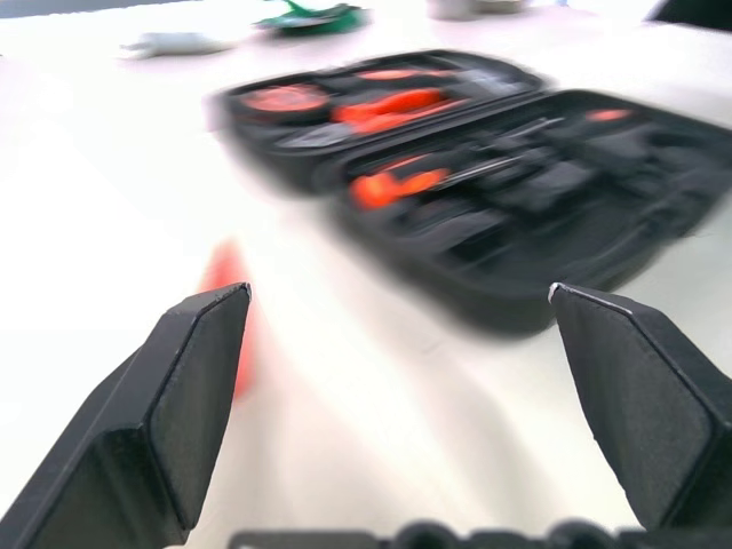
| measured depth of the orange screwdriver at pixel column 379, row 190 | 22cm |
| sensor-to-pixel column 230, row 116 distance | 29cm |
